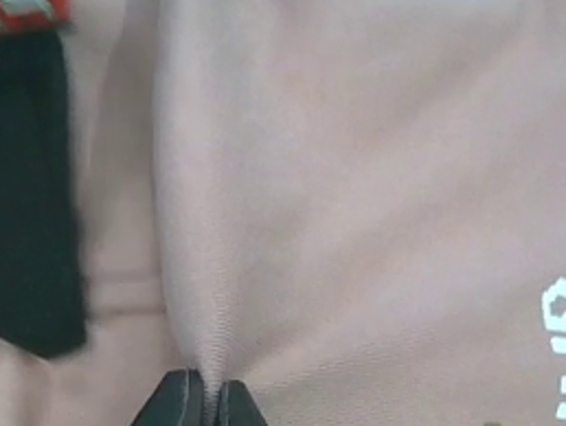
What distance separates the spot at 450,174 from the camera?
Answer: Its depth is about 9 in.
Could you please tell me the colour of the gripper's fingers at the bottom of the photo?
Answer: Dark grey or black
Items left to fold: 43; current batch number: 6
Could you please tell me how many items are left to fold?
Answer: There are 43 items left to fold.
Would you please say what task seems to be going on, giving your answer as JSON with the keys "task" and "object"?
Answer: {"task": "gripping or handling fabric, possibly to fold or move it", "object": "piece of fabric"}
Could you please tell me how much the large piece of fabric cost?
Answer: I'm sorry, but the price of the fabric can't be told from this photo.
